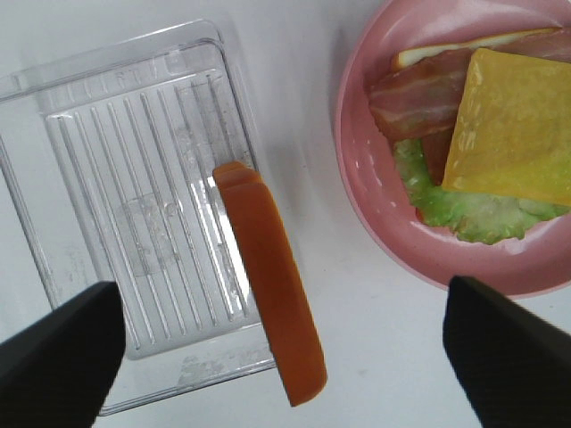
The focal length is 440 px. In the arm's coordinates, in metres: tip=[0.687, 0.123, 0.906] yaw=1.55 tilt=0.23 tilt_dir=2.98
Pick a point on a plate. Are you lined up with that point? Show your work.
Plate: pixel (528, 267)
Spot straight below the gripper: (278, 265)
Offset right in the picture ≈ 0.168 m
Offset up in the picture ≈ -0.036 m
Picture right, in the arm's axes = (cos(yaw), sin(yaw)) = (cos(1.55), sin(1.55)) = (0.021, 1.000)
Picture up, in the arm's axes = (-sin(yaw), cos(yaw)) = (-1.000, 0.021)
Move = offset right * picture right + offset up * picture up = 0.168 * (0.021, 1.000) + (-0.036) * (-1.000, 0.021) = (0.040, 0.167) m
New position = tip + move = (0.687, 0.123) + (0.040, 0.167) = (0.727, 0.290) m
Length of the move = sqrt(0.040^2 + 0.167^2) = 0.172 m
Lined up (within 0.02 m)? 0.172 >= 0.02, so no
